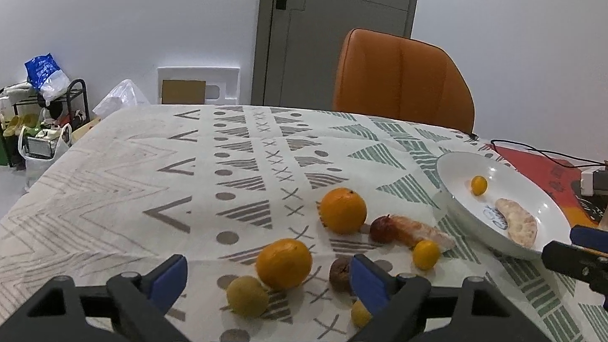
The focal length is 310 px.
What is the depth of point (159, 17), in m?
1.422
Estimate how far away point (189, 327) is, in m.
0.180
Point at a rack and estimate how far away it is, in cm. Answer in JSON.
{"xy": [73, 91], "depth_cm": 150.3}
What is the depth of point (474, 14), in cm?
100.7
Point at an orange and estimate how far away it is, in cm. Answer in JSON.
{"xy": [285, 261], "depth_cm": 20.1}
